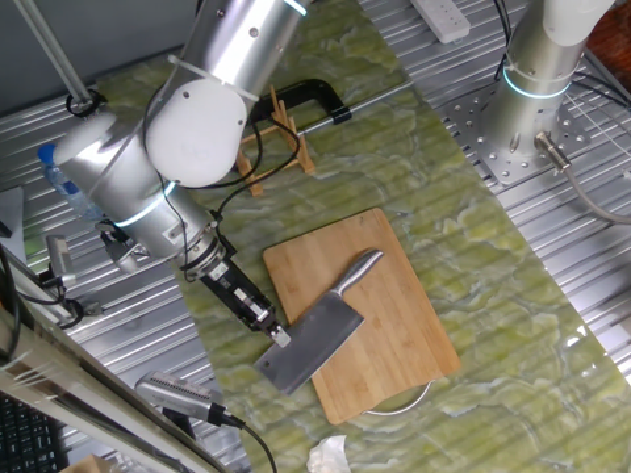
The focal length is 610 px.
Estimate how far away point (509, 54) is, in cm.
105.9
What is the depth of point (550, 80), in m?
1.04
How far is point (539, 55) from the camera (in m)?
1.00
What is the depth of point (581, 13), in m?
0.91
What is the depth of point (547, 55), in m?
0.99
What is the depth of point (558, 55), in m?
0.99
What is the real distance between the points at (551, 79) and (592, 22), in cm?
12.1
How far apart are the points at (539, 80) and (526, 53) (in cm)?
5.9
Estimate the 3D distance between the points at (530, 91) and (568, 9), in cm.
19.2
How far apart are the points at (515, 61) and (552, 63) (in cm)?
6.6
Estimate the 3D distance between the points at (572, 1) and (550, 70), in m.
0.15
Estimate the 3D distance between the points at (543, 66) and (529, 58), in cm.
2.8
